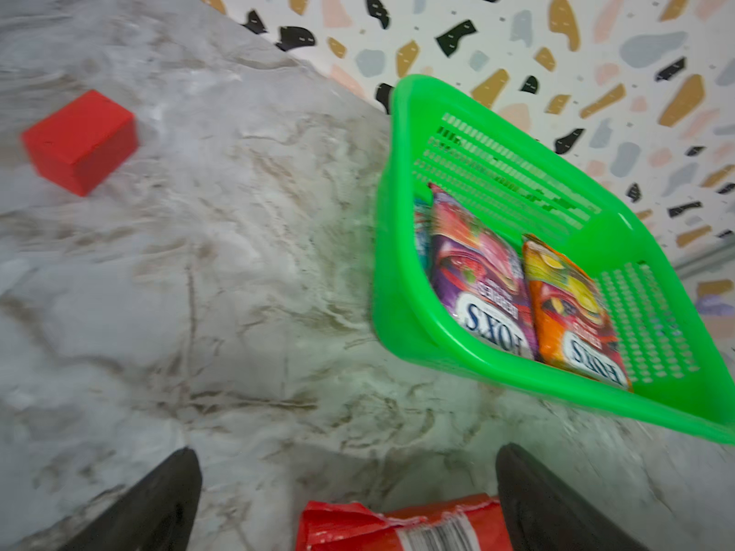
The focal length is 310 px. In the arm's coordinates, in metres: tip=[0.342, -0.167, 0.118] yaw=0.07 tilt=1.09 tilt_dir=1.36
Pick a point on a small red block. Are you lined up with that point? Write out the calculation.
Small red block: pixel (77, 140)
Spot straight below the gripper: (263, 475)
Gap right in the image: about -0.137 m
Gap up in the image: about 0.157 m
Image right, in the arm's axes = (cos(yaw), sin(yaw)) = (cos(0.07), sin(0.07)) = (0.998, 0.070)
Image up, in the arm's axes = (-sin(yaw), cos(yaw)) = (-0.070, 0.998)
Move = gap right * image right + gap up * image up = -0.137 * (0.998, 0.070) + 0.157 * (-0.070, 0.998) = (-0.148, 0.147) m
Goal = tip + move = (0.342, -0.167) + (-0.148, 0.147) = (0.194, -0.020) m
Length of the move = sqrt((-0.148)^2 + 0.147^2) = 0.209 m
Lined up (within 0.02 m)? 0.209 >= 0.02, so no
